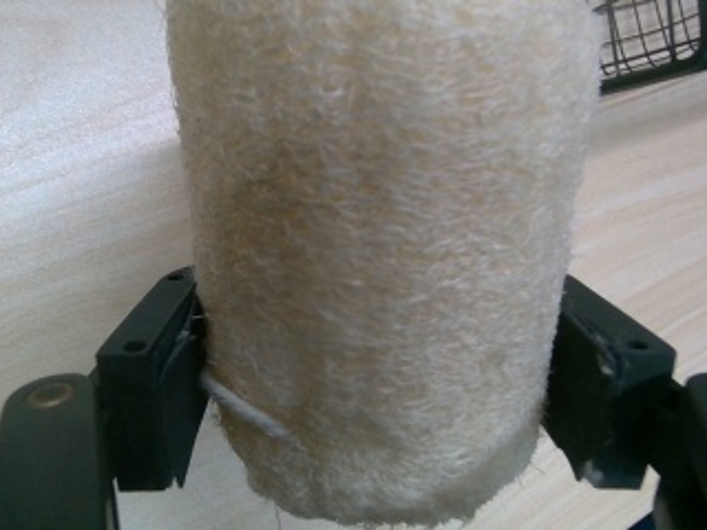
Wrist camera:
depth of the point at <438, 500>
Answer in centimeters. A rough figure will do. 7 cm
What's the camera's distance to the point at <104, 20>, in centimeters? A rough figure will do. 12 cm
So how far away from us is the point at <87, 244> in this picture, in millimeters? 123 mm
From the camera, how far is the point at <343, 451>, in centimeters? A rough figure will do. 6 cm
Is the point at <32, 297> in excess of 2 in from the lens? yep
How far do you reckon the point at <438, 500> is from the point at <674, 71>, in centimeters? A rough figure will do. 10 cm
